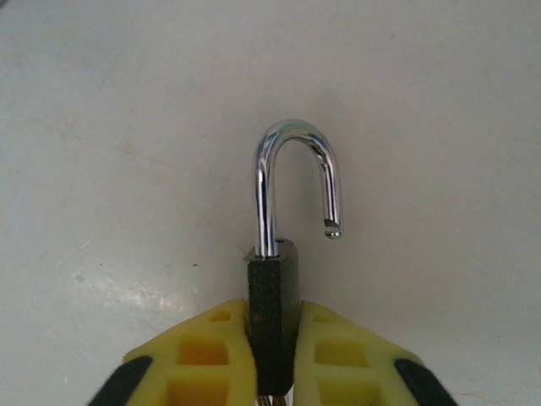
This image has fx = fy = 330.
Of the table at [101, 127] and the point at [181, 355], nearest the camera position is the point at [181, 355].
The padlock at [273, 308] has a depth from the camera of 7.4 cm.
Seen from the camera, the point at [497, 378] lies at a depth of 10.5 cm.
The point at [398, 139] lies at roughly 9.5 cm from the camera.
The picture puts the point at [178, 37] at a depth of 9.2 cm.
The distance between the lens and the point at [521, 216] is 9.7 cm.
